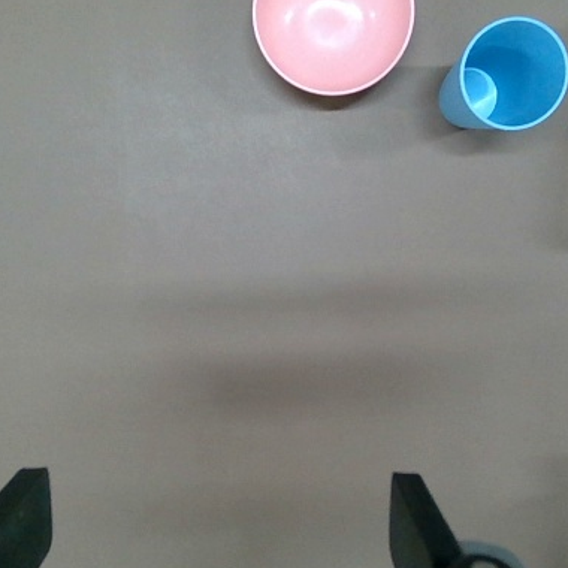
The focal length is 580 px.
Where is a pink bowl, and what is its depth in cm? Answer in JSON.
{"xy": [335, 9], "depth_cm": 51.9}
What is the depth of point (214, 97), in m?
0.542
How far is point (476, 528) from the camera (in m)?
0.595
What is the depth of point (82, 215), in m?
0.557
